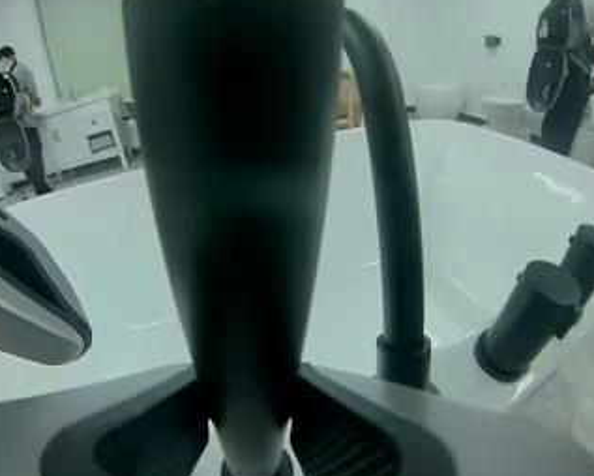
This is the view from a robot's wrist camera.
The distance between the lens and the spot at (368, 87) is 14 cm.
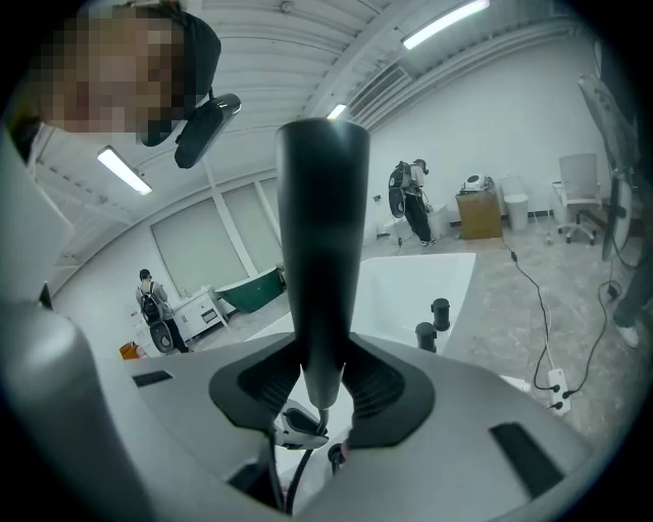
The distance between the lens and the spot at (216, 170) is 267 cm.
